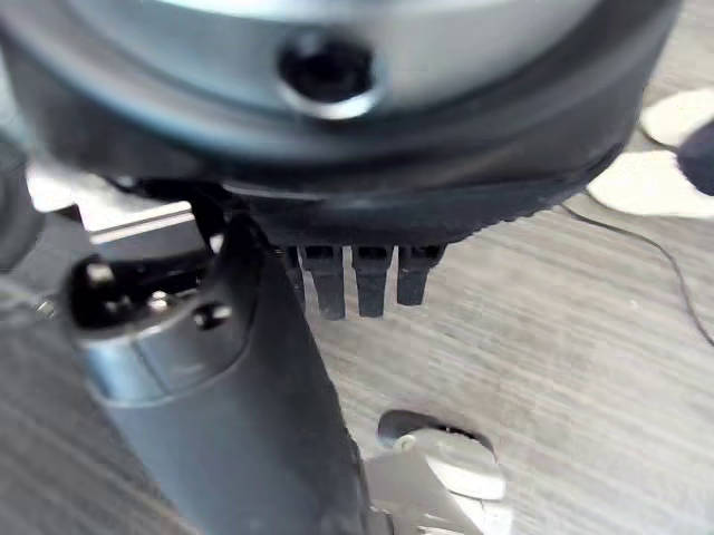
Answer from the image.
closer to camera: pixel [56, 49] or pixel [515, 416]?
Pixel [56, 49]
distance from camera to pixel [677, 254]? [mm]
631 millimeters
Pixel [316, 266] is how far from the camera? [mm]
122 millimeters
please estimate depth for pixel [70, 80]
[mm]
40 millimeters
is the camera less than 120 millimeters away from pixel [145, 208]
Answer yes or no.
Yes
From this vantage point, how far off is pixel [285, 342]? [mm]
65 millimeters
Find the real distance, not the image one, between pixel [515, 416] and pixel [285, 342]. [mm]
654 millimeters
